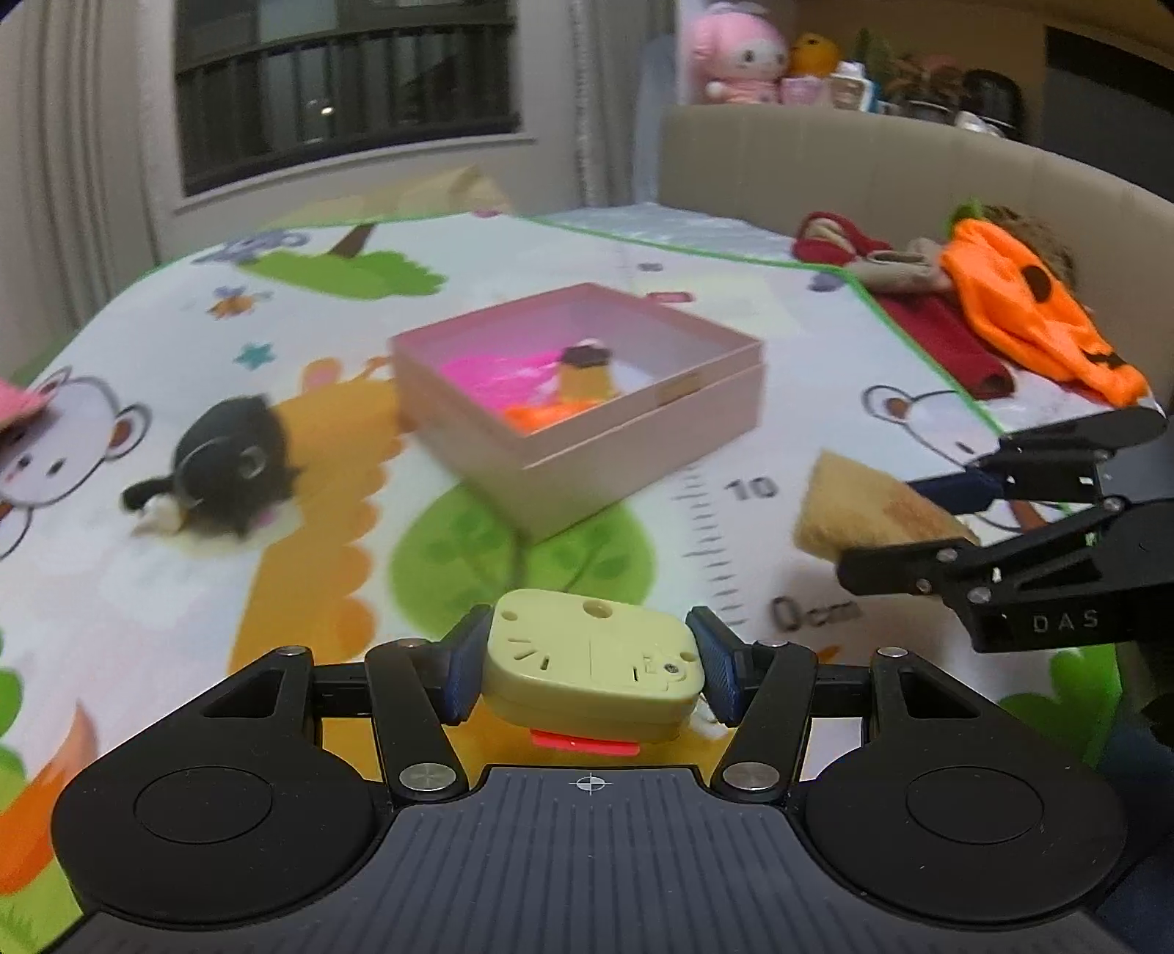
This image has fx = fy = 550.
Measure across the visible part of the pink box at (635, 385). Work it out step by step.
Real size ≈ 23.6 cm
Endpoints: (430, 448), (761, 348)
Size in pixels = √((761 - 430)² + (448 - 348)²) = 346 px
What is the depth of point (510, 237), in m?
0.770
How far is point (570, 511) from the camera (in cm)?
30.0
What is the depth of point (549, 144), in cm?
205.4
